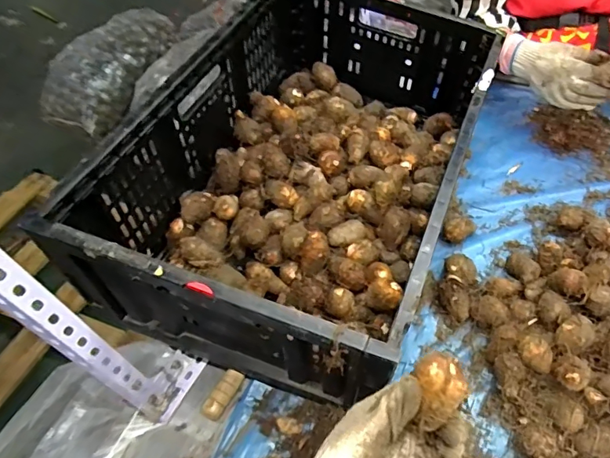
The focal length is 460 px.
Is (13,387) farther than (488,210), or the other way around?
(13,387)

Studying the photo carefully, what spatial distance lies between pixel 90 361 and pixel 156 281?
0.123 meters

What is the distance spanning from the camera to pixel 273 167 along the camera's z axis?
72.9cm

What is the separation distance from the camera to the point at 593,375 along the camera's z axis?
1.701 feet

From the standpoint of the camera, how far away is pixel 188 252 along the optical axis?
66.9 cm

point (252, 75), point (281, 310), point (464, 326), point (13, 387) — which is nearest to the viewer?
point (281, 310)

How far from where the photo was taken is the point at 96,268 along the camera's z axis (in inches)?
21.28

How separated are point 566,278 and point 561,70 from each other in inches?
14.18

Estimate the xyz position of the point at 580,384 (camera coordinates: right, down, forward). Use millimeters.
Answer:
(334, 189, 510)

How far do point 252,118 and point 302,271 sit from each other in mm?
315

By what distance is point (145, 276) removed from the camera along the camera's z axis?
1.575 ft

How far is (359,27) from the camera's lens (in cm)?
81.6

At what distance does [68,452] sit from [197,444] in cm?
29.5

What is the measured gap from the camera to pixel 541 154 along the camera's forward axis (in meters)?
0.827

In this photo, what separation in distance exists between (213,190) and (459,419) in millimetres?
556

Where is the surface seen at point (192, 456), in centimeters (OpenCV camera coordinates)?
(-13.4, 28.4, 60.1)

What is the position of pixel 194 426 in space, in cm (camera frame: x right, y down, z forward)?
(-13.8, 25.8, 62.9)

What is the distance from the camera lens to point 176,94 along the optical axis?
63.7 cm

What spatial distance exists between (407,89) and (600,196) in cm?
40.0

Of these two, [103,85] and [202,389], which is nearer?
[202,389]

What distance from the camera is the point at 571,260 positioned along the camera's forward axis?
0.616 meters

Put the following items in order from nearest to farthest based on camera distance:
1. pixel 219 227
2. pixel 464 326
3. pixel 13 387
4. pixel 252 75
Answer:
pixel 464 326, pixel 219 227, pixel 252 75, pixel 13 387

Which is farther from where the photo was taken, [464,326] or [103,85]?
[103,85]
